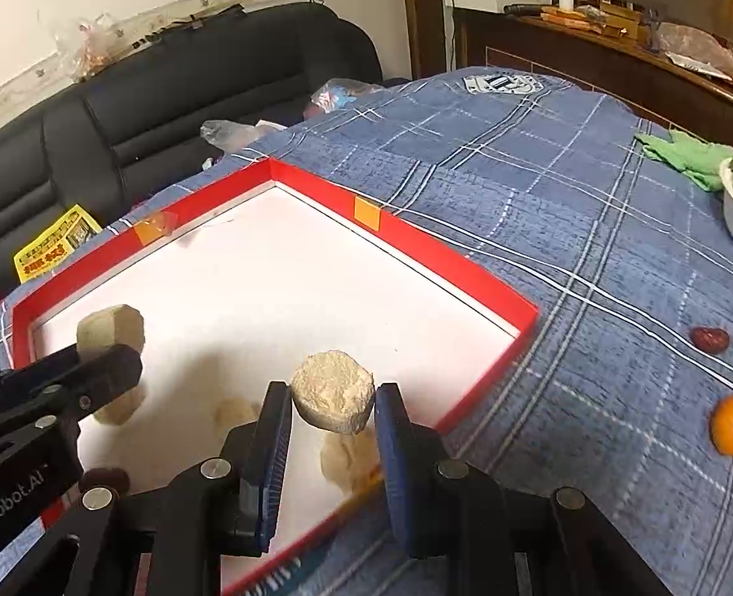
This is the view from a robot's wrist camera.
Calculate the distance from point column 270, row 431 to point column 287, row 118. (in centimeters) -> 112.1 centimeters
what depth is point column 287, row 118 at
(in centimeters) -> 104.4 centimeters
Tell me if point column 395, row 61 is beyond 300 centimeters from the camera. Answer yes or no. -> no
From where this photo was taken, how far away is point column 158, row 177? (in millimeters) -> 924 millimeters
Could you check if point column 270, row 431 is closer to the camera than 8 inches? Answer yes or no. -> yes
